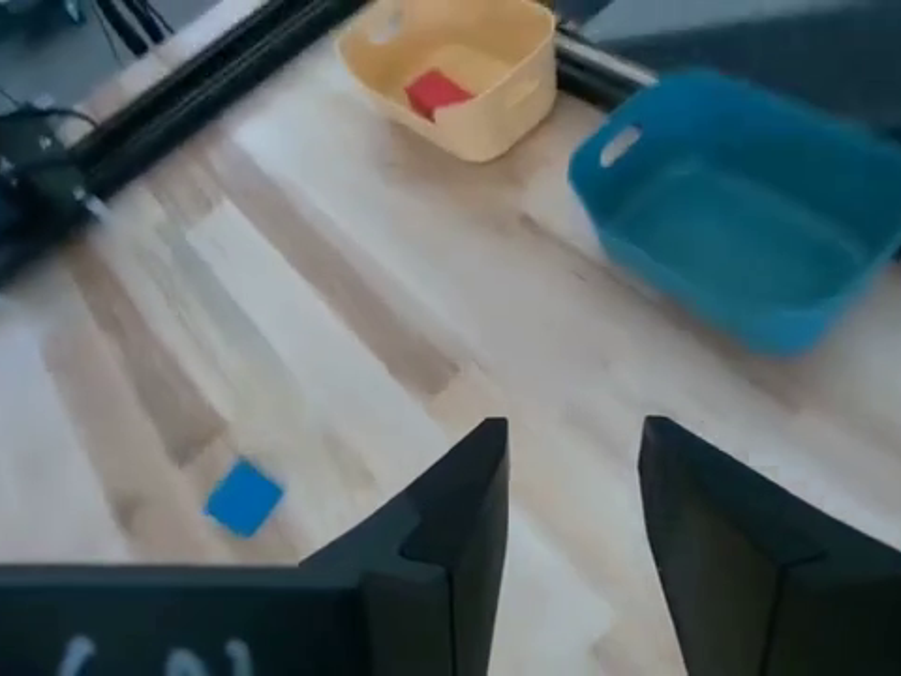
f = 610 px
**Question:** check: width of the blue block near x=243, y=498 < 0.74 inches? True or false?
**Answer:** False.

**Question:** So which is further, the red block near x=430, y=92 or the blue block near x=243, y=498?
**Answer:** The red block.

